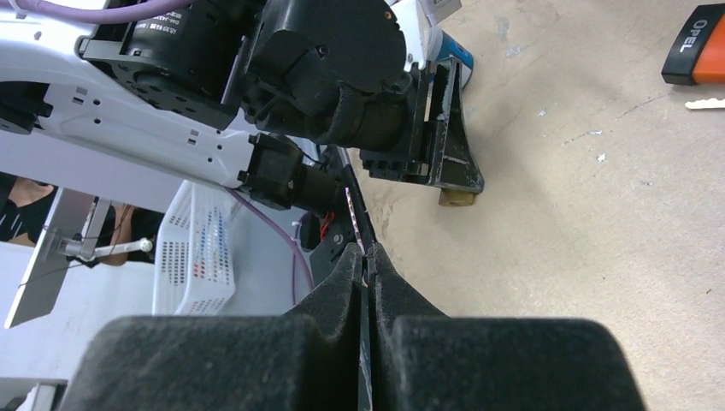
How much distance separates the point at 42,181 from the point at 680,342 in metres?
1.216

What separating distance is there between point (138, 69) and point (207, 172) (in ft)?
0.778

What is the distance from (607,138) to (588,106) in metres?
0.034

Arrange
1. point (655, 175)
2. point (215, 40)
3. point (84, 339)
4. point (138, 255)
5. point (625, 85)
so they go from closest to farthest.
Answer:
point (215, 40)
point (655, 175)
point (625, 85)
point (138, 255)
point (84, 339)

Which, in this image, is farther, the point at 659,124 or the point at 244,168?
the point at 244,168

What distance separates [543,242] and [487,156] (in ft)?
0.344

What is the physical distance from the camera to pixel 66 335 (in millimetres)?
2289

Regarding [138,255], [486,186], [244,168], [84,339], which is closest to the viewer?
[486,186]

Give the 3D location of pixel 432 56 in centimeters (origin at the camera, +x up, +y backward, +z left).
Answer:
(15.5, -37.2, -6.3)

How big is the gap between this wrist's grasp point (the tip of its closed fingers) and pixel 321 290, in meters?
0.056

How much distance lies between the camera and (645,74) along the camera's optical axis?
261 mm

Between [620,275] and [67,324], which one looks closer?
[620,275]

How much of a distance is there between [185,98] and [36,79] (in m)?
0.151

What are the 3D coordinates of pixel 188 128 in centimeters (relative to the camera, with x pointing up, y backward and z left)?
(9.0, -40.1, 19.7)

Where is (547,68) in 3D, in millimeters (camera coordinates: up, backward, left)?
(128, -329, -159)

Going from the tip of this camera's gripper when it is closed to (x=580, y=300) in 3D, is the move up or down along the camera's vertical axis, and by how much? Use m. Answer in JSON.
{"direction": "down", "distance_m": 0.046}

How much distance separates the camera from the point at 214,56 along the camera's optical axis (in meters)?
0.211

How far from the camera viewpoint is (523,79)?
0.346m

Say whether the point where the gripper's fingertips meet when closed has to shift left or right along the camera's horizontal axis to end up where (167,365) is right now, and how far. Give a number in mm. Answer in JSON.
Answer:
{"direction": "left", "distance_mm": 16}

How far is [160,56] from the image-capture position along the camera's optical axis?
19.6 centimetres

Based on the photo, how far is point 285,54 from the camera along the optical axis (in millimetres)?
186

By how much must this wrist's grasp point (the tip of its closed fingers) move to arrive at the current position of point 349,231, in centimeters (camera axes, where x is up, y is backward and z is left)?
(-1.1, -34.1, 2.5)

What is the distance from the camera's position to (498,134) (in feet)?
1.153

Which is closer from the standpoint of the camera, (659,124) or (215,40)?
(215,40)

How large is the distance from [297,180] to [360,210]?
9.2 centimetres

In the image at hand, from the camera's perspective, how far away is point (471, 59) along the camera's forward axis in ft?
1.324

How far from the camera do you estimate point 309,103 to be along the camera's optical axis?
0.213m
